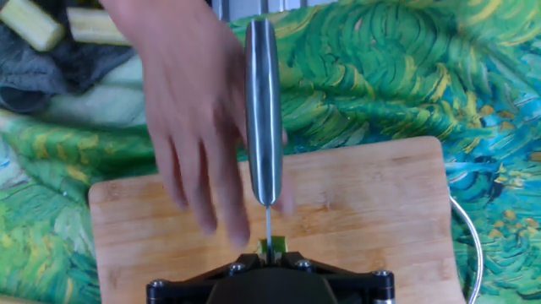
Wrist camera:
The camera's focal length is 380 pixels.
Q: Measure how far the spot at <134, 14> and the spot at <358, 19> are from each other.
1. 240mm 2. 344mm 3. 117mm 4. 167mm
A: 1. 240mm
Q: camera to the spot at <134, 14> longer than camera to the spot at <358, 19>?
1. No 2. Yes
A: 1. No
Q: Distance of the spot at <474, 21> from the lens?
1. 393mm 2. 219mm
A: 1. 393mm
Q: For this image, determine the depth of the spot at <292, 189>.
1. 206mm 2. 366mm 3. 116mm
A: 2. 366mm
